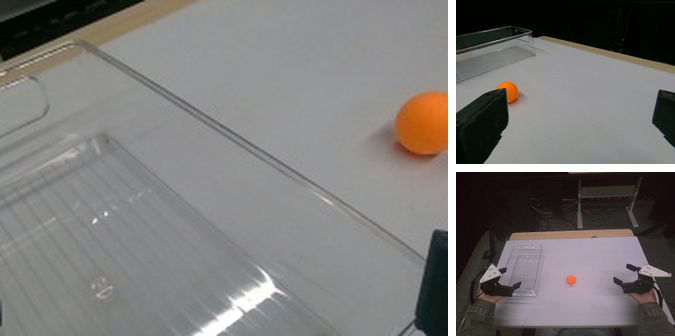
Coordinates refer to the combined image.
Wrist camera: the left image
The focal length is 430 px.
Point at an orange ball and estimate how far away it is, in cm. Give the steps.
Position in the image: (430, 123)
Edge pixels: (430, 91), (430, 156)
Apparent size = 156 - 91 = 65 px
True size ≈ 4.2 cm
Depth = focal length · true size / apparent size = 430 · 4.2 / 65 = 27.8 cm
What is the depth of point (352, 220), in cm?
26.4
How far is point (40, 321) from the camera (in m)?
0.238
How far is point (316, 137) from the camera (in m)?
0.319
